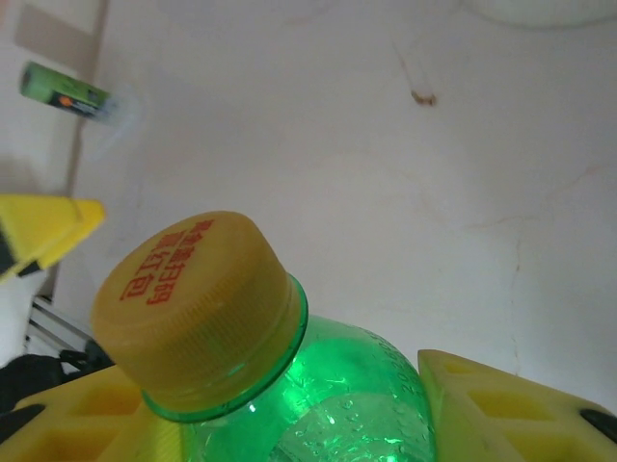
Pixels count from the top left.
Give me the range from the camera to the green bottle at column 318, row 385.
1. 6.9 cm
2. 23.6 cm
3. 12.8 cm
1. 6.9 cm
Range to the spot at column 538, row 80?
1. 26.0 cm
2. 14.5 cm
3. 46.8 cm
1. 26.0 cm
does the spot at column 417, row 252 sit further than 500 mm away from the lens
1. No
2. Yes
1. No
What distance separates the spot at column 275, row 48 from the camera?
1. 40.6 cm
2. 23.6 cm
1. 40.6 cm
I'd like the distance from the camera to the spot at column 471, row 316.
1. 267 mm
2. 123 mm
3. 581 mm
1. 267 mm
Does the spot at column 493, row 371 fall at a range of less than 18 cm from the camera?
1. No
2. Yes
2. Yes
